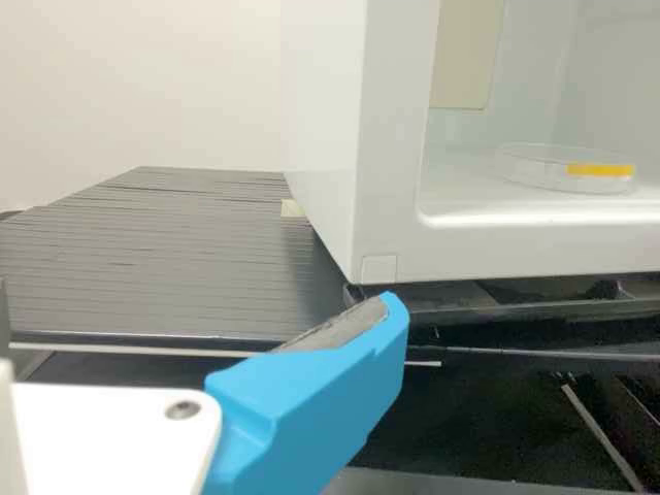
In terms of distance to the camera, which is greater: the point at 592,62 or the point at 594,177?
point at 592,62
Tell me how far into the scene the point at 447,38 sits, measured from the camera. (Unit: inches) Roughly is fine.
18
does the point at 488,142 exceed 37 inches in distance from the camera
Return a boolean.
False
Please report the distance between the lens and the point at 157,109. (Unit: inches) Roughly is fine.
35
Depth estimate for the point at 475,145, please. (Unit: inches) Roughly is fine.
20
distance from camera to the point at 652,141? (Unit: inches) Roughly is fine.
16
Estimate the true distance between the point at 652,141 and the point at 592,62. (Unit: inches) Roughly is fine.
4
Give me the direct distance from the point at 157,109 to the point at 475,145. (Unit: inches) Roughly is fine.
25
